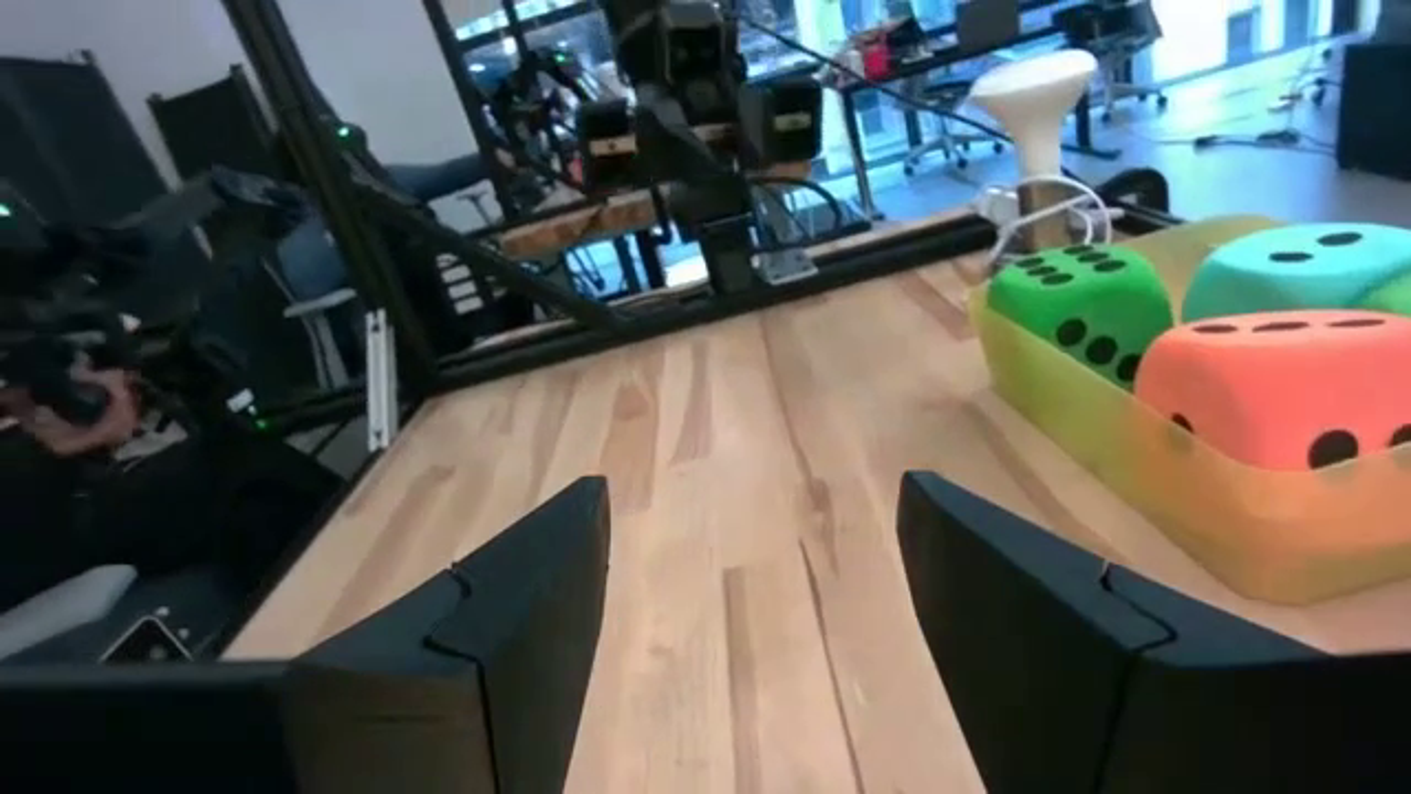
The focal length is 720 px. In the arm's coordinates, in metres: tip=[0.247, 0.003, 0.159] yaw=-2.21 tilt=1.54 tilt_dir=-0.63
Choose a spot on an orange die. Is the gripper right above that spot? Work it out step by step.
Orange die: at (1277, 409)
Where the gripper would land: below the picture
Gap right in the picture ≈ 0.173 m
Gap up in the picture ≈ 0.140 m
Picture right, in the arm's axes = (cos(yaw), sin(yaw)) = (cos(-2.21), sin(-2.21)) = (-0.597, -0.803)
Picture up, in the arm's axes = (-sin(yaw), cos(yaw)) = (0.803, -0.597)
Move = gap right · picture right + gap up · picture up = 0.173 · (-0.597, -0.803) + 0.140 · (0.803, -0.597) = (0.009, -0.222) m
Target = tip + move = (0.247, 0.003) + (0.009, -0.222) = (0.256, -0.219) m
Distance to move = √(0.009² + (-0.222)²) = 0.222 m
Lined up (within 0.02 m)? 0.222 ≥ 0.02, so no
